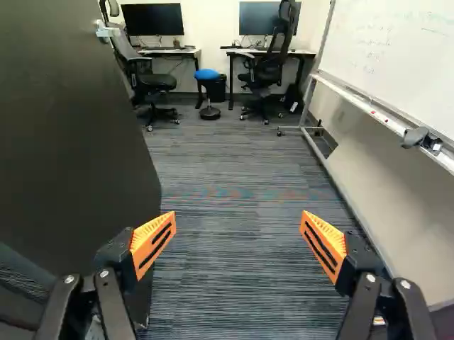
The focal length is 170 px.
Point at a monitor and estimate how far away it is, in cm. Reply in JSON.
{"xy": [145, 19], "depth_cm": 231.9}
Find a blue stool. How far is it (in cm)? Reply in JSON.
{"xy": [206, 76], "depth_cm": 208.5}
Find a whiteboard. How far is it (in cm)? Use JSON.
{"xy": [390, 47], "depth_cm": 84.5}
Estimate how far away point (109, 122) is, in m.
0.659
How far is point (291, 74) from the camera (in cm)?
287.8
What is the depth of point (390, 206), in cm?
97.1
